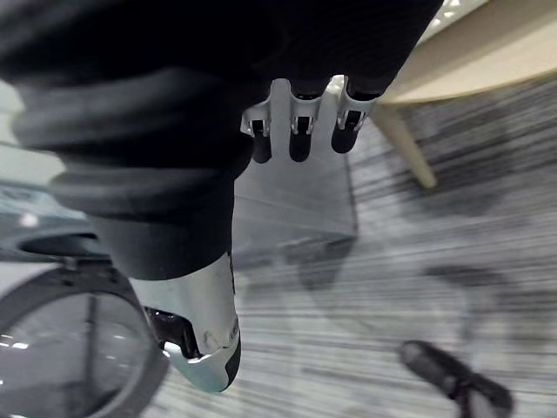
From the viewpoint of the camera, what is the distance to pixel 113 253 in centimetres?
8.1

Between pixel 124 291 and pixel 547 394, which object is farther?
pixel 124 291

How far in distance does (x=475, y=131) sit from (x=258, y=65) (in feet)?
2.059

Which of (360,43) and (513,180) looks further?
(513,180)

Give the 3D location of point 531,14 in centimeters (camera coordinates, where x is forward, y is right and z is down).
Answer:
(16.7, 17.3, -13.6)

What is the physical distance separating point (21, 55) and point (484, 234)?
2.062 ft

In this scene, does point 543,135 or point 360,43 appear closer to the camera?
point 360,43

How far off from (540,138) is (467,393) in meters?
0.466

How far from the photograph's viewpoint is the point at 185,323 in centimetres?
10.0

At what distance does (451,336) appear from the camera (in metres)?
0.492

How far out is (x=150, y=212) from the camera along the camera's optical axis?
6.8 cm

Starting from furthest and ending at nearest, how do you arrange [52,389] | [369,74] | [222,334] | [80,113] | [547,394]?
1. [52,389]
2. [547,394]
3. [222,334]
4. [369,74]
5. [80,113]

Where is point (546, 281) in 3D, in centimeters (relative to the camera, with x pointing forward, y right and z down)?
(43.2, 45.9, 10.6)

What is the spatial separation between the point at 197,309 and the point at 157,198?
0.051 metres

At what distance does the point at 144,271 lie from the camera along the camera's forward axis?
0.083m

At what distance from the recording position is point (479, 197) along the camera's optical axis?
50.0 centimetres

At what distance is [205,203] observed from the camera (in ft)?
0.236

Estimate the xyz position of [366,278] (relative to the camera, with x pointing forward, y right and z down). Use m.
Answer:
(0.599, 0.217, 0.136)

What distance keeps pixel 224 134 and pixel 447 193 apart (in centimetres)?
59.4

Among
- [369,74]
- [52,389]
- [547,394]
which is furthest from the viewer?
[52,389]

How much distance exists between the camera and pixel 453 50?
0.208 m

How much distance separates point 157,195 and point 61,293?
0.680 metres

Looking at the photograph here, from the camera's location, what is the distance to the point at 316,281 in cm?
67.1
